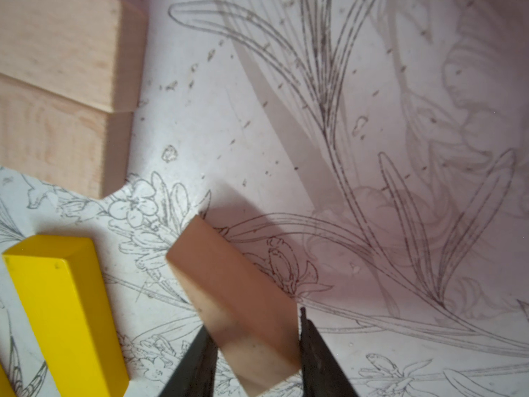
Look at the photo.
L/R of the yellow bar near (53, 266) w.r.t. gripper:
left
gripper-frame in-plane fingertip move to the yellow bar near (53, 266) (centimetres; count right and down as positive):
[-8, -2]
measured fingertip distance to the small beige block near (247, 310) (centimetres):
2
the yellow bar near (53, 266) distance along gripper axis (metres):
0.01
